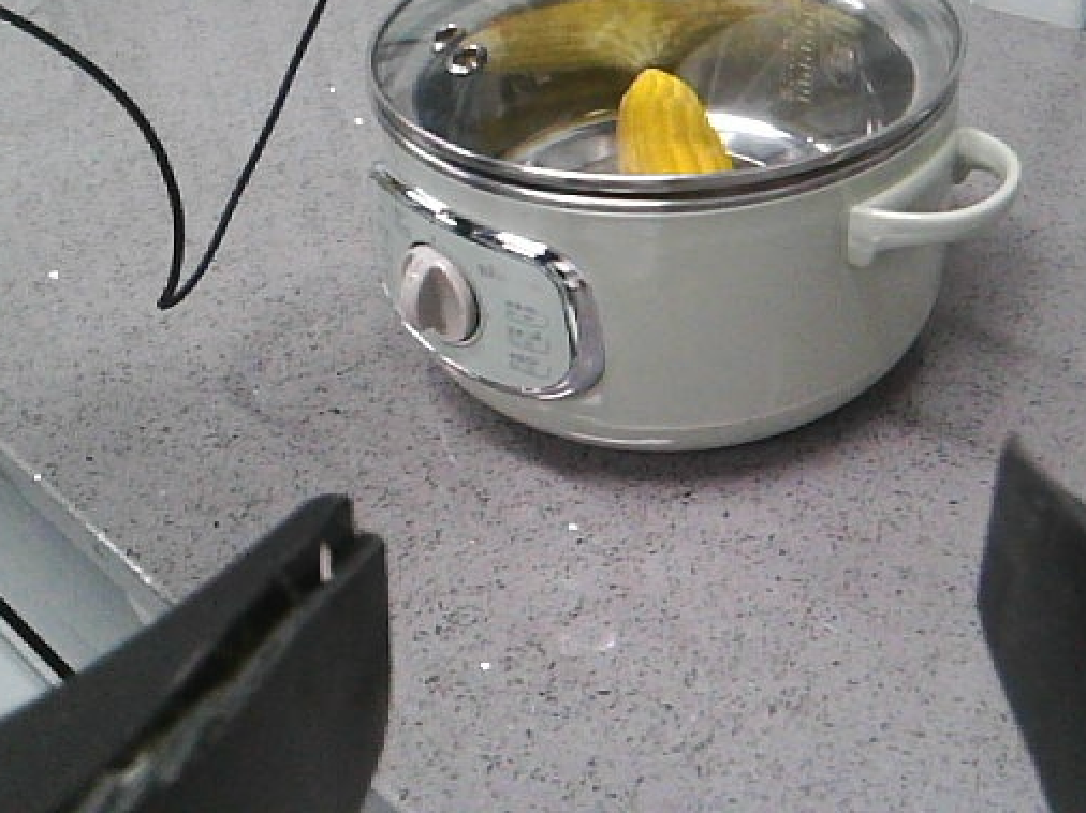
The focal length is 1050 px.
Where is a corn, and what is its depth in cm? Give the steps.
Pixel: (666, 136)
Opposite edges: (617, 121), (707, 121)
Size in pixels = 707 - 617 = 90 px
Physical size ≈ 4.2 cm
Distance from the camera = focal length × physical size / size in pixels = 1050 × 4.2 / 90 = 49.0 cm
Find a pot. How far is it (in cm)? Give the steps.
Pixel: (627, 309)
Opposite edges: (382, 235), (1009, 150)
Size in pixels = √((1009 - 382)² + (235 - 150)²) = 633 px
Physical size ≈ 23.5 cm
Distance from the camera = focal length × physical size / size in pixels = 1050 × 23.5 / 633 = 39.0 cm
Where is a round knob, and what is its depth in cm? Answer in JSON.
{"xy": [436, 303], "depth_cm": 38.7}
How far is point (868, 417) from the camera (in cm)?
44.9
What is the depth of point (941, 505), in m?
0.411
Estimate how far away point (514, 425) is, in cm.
45.2
